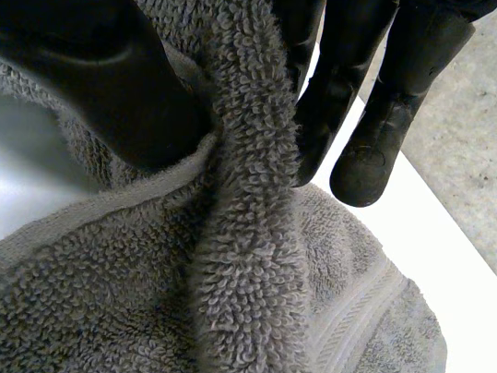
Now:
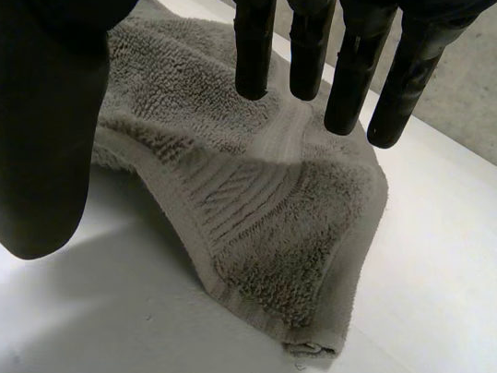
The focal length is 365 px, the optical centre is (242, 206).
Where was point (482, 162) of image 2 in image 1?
[496, 282]
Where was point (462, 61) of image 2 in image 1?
out of view
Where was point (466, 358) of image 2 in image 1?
out of view
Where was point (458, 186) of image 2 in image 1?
[469, 309]
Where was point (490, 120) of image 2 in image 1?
out of view
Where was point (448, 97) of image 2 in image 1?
[487, 210]
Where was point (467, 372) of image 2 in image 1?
out of view
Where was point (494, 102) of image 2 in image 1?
out of view
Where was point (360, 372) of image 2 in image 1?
out of view
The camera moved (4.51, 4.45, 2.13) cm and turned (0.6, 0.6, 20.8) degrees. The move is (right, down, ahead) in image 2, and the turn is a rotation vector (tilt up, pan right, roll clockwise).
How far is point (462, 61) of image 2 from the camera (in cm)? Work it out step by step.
Match in image 1: out of view, so can't triangulate
Estimated depth ~ 54.8 cm
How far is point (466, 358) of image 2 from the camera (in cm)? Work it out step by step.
Match in image 1: out of view, so can't triangulate
Estimated depth ~ 17.0 cm
